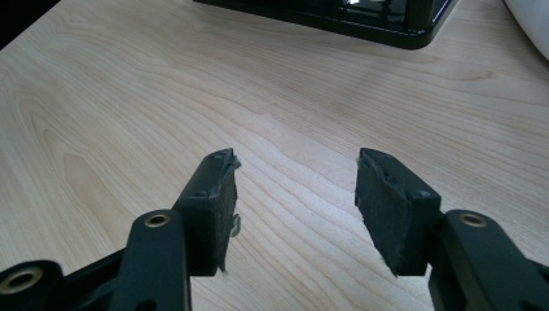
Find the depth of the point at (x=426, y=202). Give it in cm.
Estimated at 6.8cm.

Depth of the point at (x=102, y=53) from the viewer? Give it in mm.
I'd say 332mm.

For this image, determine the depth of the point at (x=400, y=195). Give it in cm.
Somewhere near 7.2cm.

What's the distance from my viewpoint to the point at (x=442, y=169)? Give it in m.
Maybe 0.157m.

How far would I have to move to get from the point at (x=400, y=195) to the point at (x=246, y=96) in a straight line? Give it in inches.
It's about 6.9in.

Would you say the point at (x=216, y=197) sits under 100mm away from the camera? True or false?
true

